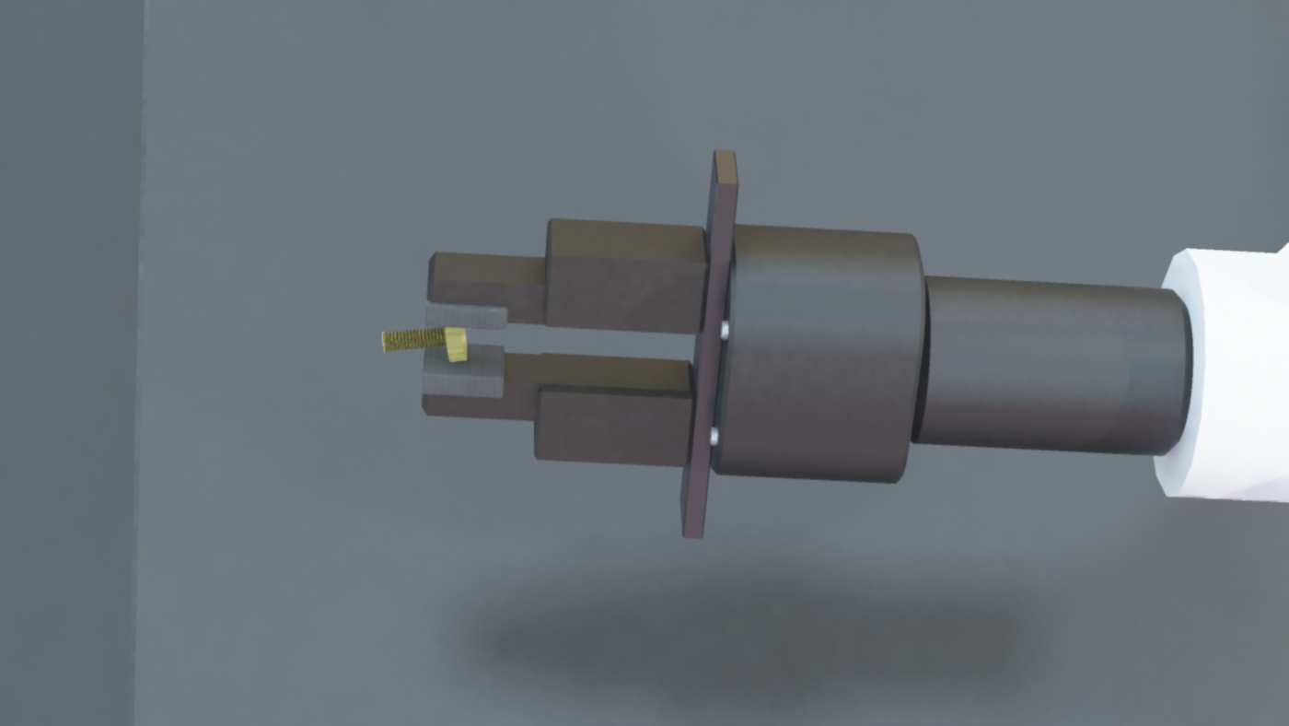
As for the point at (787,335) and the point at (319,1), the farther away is the point at (319,1).
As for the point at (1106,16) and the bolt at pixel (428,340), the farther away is the point at (1106,16).
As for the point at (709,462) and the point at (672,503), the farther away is the point at (672,503).
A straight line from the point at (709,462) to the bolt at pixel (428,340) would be 8.6 cm long.
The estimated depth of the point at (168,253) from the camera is 109.3 cm.
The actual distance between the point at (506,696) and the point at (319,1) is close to 25.4 cm.
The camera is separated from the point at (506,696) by 104.5 cm.
